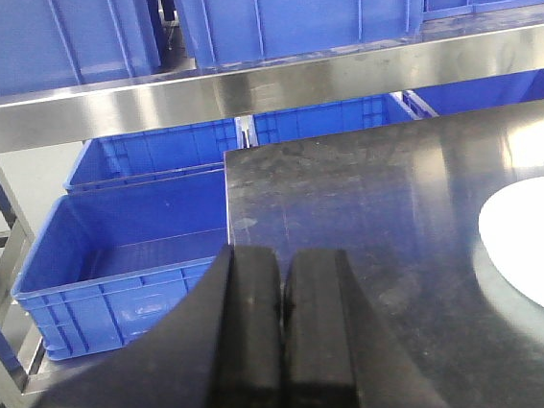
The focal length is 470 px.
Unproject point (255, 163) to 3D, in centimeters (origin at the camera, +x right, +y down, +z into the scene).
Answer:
(-2.0, -5.0, 58.2)

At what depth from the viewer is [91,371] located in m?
0.067

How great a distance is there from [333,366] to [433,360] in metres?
0.283

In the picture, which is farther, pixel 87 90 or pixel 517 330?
pixel 87 90

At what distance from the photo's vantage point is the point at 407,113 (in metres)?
1.199

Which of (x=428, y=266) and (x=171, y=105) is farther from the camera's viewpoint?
(x=171, y=105)

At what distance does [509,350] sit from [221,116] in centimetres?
40.6

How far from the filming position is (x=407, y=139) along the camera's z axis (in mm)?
584

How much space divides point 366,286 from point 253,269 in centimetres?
30.1

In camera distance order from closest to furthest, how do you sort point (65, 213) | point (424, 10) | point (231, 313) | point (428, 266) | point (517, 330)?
point (231, 313) → point (517, 330) → point (428, 266) → point (424, 10) → point (65, 213)

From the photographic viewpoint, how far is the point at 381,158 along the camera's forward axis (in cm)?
55.5

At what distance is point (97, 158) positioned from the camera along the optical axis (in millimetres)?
1343

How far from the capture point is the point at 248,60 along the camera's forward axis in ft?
2.047

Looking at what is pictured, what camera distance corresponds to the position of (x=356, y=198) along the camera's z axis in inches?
19.51

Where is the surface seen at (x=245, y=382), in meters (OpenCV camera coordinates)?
(-0.004, 0.028, 0.078)

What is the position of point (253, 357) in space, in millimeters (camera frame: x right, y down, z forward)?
(-3, 26, 83)

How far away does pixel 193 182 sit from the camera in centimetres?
114.9

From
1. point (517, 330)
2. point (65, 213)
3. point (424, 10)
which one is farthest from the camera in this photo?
point (65, 213)

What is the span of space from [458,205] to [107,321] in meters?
0.682

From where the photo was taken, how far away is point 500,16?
66.0 cm

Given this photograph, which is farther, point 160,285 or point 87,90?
point 160,285

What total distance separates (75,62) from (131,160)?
2.929ft

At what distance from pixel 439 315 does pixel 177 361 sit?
1.069ft
